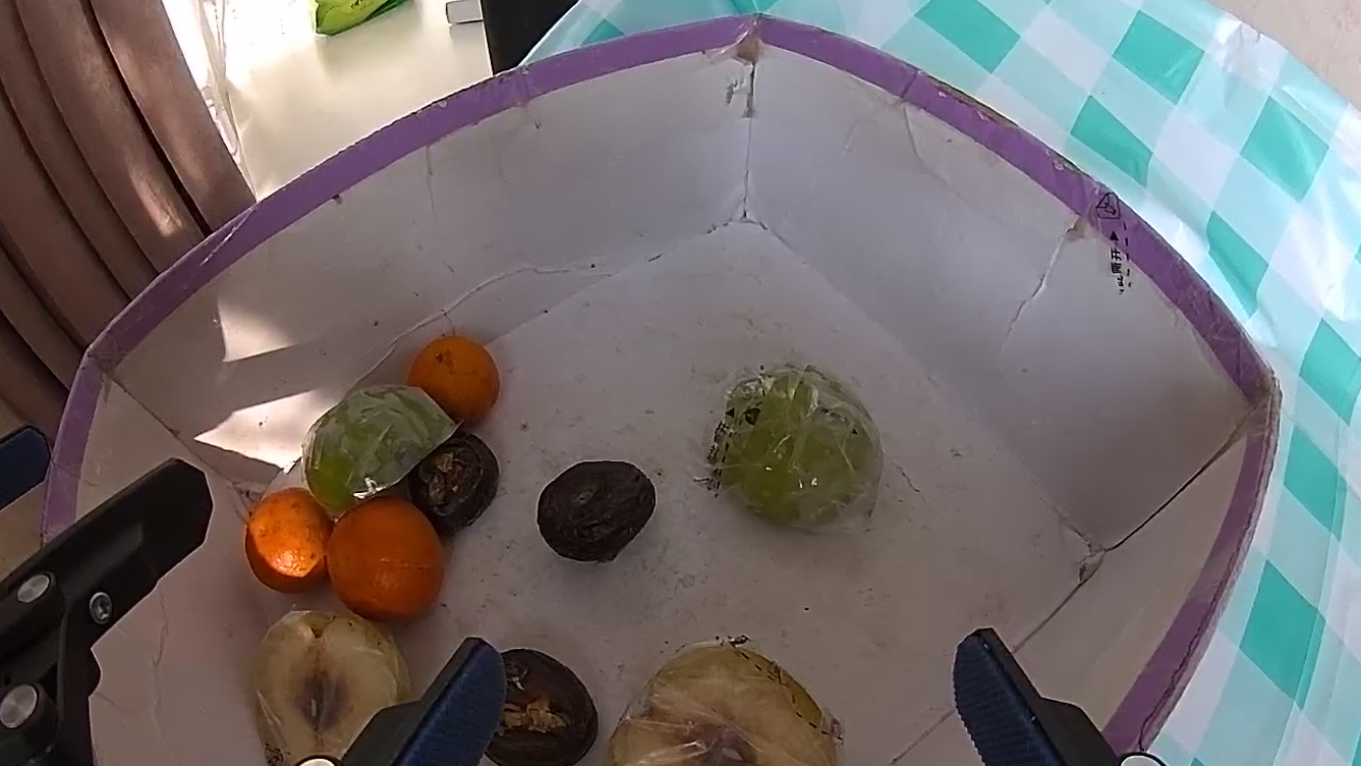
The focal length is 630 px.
So between the slippery plastic-wrapped green fruit at <793, 443> and the wrinkled dark fruit at <596, 507>, which one is the smaller item in reality?
the wrinkled dark fruit
If the slippery plastic-wrapped green fruit at <793, 443> stays put, which way does the dark round fruit at <454, 480> go to reach it, right or left?
right
Going from the dark round fruit at <454, 480> to the wrinkled dark fruit at <596, 507>, what are the camera-frame left/right, up/down and forward/back distances? [cm]
right 5.8 cm / down 0.9 cm / back 1.3 cm
